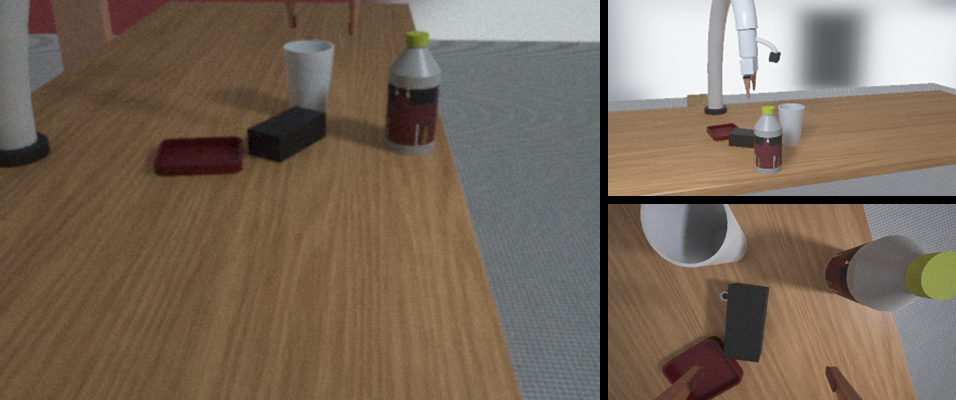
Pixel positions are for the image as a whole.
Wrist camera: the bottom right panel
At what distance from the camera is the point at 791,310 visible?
26.6 centimetres

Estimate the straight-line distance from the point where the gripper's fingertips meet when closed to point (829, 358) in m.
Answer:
0.21

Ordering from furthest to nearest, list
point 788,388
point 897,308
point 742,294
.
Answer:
point 788,388 → point 742,294 → point 897,308

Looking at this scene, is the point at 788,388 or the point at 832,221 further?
the point at 788,388

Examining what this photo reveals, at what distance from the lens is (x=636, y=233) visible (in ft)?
0.80

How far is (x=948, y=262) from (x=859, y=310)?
0.18 meters

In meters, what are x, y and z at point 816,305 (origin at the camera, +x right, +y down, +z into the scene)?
(0.060, 0.007, 0.264)

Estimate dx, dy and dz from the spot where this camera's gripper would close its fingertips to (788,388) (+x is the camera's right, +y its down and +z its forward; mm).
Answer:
(24, 119, 191)

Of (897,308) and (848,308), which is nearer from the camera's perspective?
(897,308)

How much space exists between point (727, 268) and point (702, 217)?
7.9 centimetres

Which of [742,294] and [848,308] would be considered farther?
[848,308]

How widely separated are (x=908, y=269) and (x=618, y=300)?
1.301 ft

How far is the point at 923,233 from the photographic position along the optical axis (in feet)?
3.58

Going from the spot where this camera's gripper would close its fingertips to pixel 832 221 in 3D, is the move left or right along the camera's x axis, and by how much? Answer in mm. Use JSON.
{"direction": "right", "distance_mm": 88}

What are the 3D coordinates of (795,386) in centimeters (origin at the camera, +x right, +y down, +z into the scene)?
(2.6, 16.0, 29.3)

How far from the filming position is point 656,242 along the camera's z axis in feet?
0.46

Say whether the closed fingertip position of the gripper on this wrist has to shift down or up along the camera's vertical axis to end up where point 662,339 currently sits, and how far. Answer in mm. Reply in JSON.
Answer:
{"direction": "down", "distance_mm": 23}

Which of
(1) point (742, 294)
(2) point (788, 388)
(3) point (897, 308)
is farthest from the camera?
(2) point (788, 388)

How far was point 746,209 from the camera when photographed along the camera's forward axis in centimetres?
23.7

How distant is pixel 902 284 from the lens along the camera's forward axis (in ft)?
0.38

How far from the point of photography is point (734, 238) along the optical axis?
6.12 inches

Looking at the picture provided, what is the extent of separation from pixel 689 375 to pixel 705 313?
19.4 cm

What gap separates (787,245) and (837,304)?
0.13m

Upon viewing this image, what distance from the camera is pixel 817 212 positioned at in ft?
0.78

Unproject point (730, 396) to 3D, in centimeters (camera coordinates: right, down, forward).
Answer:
(-9.9, 18.1, 29.8)

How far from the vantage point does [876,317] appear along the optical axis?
0.27m
